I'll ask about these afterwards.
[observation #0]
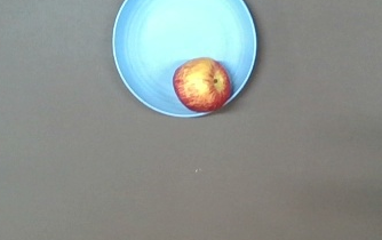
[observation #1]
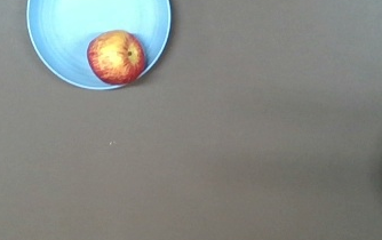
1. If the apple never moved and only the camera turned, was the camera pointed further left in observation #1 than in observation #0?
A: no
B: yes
A
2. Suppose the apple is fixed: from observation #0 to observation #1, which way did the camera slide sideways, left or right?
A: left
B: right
B
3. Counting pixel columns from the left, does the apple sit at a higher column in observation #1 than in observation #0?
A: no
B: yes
A
